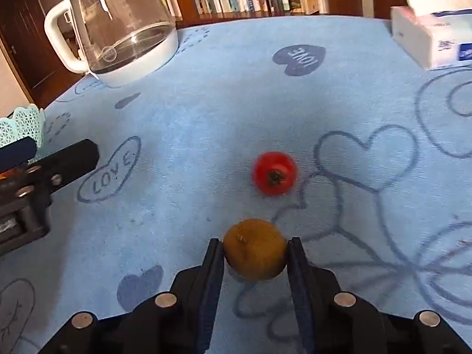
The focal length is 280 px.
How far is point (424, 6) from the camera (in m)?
0.226
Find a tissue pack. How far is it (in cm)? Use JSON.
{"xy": [445, 27], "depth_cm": 21.2}
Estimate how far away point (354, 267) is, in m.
0.140
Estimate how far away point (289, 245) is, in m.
0.115
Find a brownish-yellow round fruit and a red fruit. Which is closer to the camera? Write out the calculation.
Brownish-yellow round fruit: at (253, 243), depth: about 11.2 cm
Red fruit: at (274, 171), depth: about 17.2 cm
Comparison: 11.2 < 17.2
Answer: brownish-yellow round fruit
